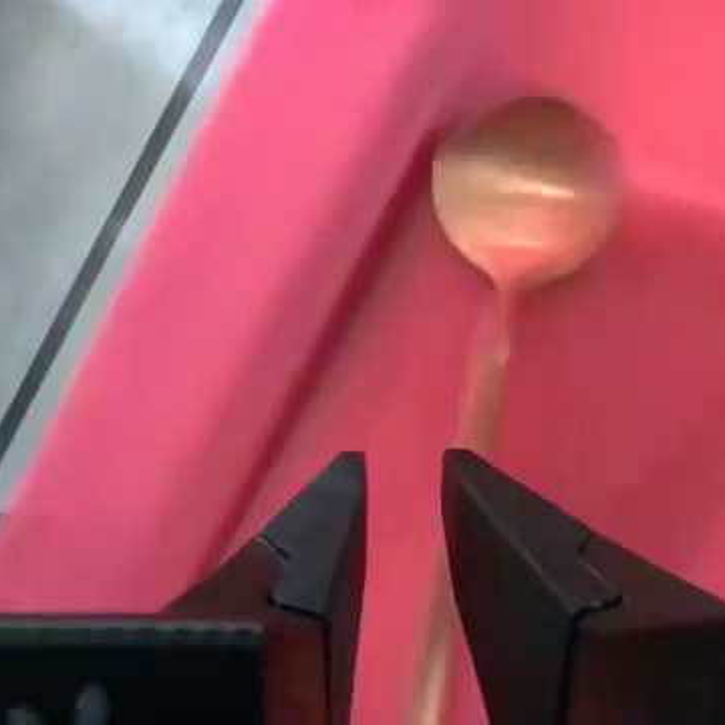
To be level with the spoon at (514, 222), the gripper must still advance 5.5cm.
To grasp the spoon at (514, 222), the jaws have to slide right.
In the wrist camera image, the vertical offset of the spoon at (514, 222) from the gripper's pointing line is 3.6cm up.
